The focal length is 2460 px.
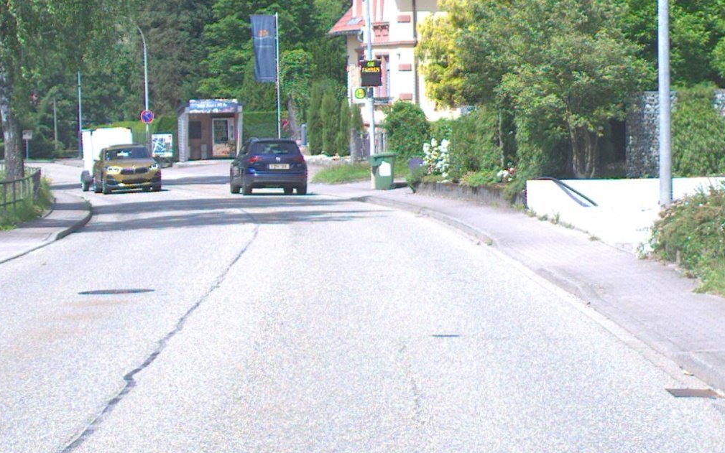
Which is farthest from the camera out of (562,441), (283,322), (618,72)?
(618,72)

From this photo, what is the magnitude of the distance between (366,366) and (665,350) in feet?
8.37

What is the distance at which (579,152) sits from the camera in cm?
4881

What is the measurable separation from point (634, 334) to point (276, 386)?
4881 mm

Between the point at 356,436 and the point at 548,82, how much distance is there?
111 feet

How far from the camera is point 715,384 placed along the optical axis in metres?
15.6

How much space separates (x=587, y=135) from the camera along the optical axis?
47400mm

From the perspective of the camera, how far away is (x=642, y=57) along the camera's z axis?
46571 mm

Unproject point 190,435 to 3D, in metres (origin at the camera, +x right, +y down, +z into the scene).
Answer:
(-0.90, 1.08, 12.90)

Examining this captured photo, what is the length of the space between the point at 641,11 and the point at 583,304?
82.1 feet

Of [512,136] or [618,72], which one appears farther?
[512,136]

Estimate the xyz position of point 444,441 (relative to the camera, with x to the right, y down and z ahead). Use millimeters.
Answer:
(418, 1093, 12632)

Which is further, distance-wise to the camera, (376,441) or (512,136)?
(512,136)

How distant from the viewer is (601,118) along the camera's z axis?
46.4 meters

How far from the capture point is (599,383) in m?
15.5

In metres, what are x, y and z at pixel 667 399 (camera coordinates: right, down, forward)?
(1.80, 1.02, 14.55)

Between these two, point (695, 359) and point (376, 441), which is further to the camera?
point (695, 359)

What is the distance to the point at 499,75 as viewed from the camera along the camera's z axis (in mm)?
51521

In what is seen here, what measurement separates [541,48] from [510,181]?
308 inches

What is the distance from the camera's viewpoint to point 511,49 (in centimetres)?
5093

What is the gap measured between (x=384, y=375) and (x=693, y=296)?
24.2 feet

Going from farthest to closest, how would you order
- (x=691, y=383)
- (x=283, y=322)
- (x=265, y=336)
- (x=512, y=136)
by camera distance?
(x=512, y=136), (x=283, y=322), (x=265, y=336), (x=691, y=383)

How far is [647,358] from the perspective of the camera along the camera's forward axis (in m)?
17.3
